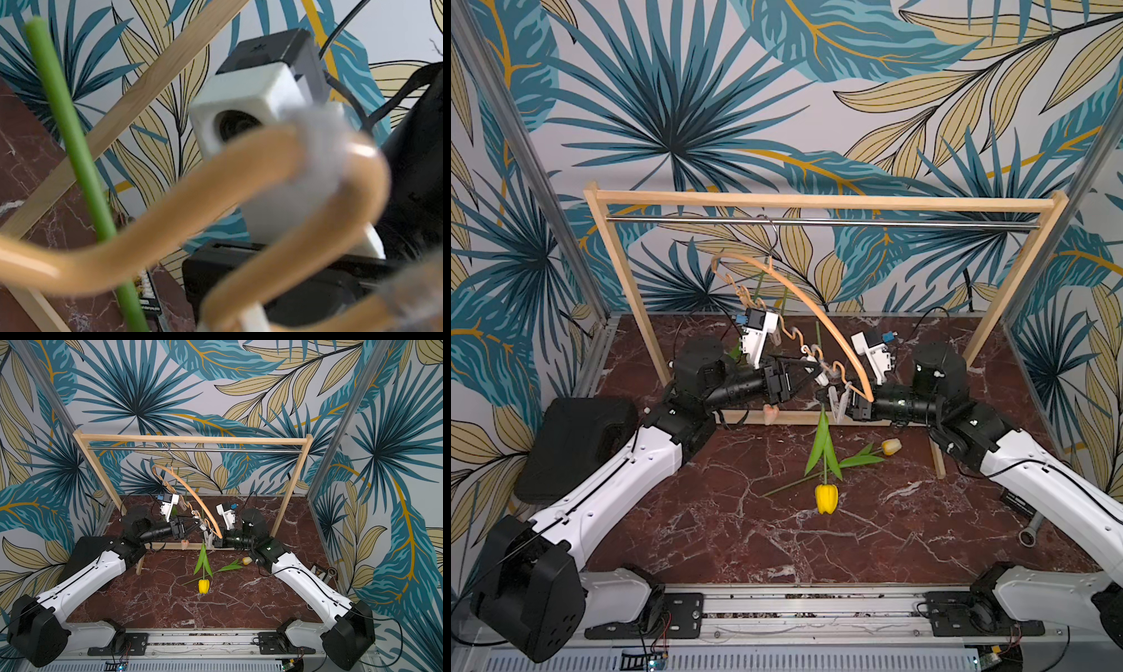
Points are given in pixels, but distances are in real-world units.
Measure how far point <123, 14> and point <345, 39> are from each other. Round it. 35 cm.
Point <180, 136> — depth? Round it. 75 cm.
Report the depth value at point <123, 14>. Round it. 69 cm.
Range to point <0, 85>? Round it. 68 cm.
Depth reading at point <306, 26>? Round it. 66 cm.
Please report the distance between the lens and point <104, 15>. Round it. 69 cm.
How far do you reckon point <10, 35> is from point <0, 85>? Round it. 11 cm.
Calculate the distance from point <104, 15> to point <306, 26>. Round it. 33 cm.
